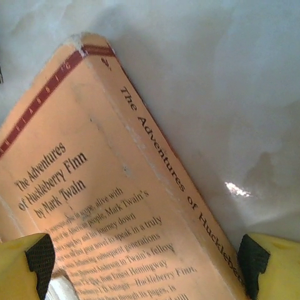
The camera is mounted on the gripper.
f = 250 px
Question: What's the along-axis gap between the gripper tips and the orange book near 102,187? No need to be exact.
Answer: Roughly 7 millimetres

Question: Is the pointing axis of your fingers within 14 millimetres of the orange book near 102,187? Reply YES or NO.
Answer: NO

